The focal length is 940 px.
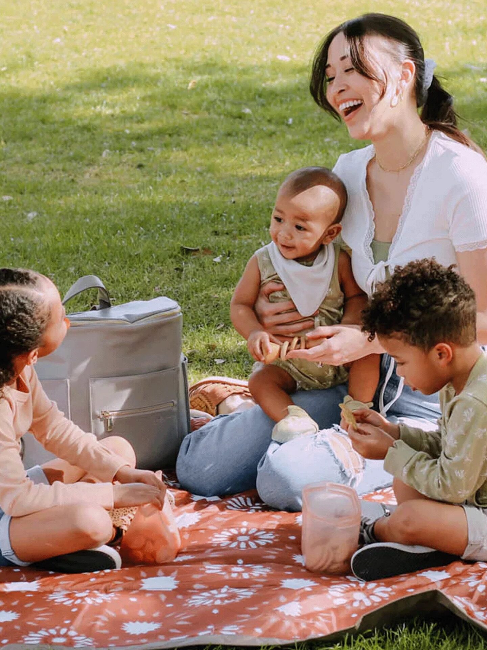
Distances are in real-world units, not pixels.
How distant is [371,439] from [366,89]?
1.17m

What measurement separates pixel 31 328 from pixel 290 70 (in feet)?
28.5

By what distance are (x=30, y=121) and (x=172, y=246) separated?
3899mm

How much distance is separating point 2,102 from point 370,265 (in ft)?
25.0

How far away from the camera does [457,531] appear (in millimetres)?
2564

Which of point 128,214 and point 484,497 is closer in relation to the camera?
point 484,497

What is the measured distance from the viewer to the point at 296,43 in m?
11.6

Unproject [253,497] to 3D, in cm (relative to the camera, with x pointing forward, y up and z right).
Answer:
(332, -61, 3)

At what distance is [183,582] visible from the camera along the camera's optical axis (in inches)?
104

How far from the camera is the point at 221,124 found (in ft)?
30.1

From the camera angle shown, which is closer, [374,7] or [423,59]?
[423,59]

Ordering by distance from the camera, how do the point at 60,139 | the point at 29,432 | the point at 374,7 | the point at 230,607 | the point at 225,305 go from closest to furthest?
the point at 230,607 → the point at 29,432 → the point at 225,305 → the point at 60,139 → the point at 374,7

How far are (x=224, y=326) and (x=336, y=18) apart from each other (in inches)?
338

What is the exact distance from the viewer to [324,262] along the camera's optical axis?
3.38 metres

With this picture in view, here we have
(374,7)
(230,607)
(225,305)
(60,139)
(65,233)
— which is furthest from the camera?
(374,7)

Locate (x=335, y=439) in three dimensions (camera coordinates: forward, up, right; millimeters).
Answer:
(3180, -388, 312)

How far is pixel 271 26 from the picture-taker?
12227mm

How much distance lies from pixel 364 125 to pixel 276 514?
1330 millimetres

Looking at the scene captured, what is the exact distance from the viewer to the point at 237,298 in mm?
3490

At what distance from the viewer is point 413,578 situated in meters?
2.54

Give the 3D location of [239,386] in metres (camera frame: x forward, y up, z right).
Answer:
(3.99, -0.26, -0.02)

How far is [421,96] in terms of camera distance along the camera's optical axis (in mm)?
3254

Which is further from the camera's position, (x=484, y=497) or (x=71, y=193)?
(x=71, y=193)
